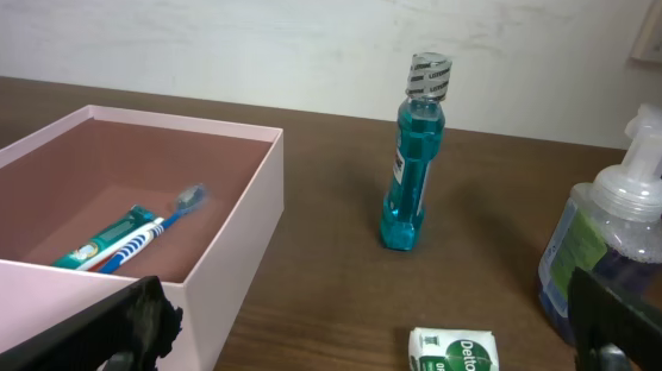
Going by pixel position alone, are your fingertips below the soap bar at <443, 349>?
No.

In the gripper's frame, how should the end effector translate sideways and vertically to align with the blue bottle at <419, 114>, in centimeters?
The gripper should go 5.1cm to the right and 2.4cm down.

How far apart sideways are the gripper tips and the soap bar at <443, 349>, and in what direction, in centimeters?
From here, 5.7cm to the right.

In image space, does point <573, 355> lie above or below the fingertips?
Point <573, 355> appears below the fingertips in the picture.

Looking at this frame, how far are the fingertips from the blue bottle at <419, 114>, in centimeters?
My estimate: 22.2cm.

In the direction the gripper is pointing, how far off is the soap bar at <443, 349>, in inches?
Still 3.8in.

